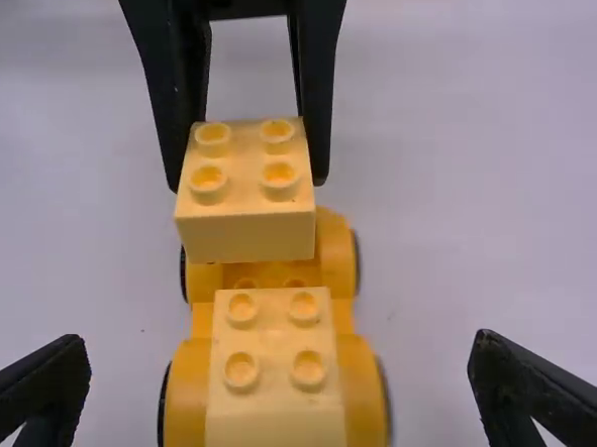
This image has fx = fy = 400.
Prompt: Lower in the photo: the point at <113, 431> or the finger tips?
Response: The point at <113, 431>.

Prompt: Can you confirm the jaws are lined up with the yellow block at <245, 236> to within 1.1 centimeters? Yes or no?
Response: No.

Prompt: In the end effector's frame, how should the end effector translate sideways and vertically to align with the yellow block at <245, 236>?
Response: 0.8 centimeters left; 2.6 centimeters up.

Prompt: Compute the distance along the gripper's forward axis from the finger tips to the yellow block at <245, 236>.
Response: 1.1 centimeters forward.

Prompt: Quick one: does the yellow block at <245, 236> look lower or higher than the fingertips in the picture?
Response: Higher.

